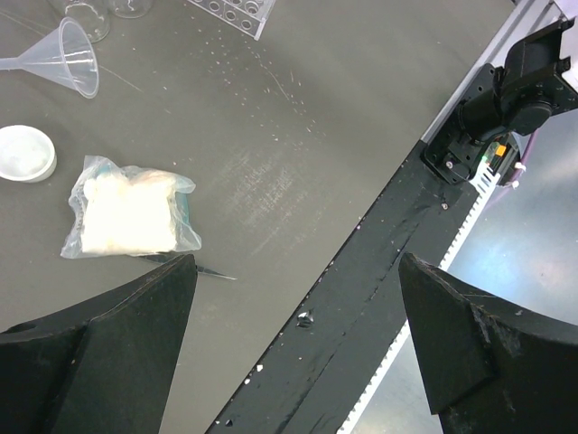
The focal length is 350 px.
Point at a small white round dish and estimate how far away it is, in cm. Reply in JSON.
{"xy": [27, 149], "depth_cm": 28.1}
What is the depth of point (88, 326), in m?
0.075
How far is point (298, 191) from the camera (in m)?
0.390
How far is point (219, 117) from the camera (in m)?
0.371
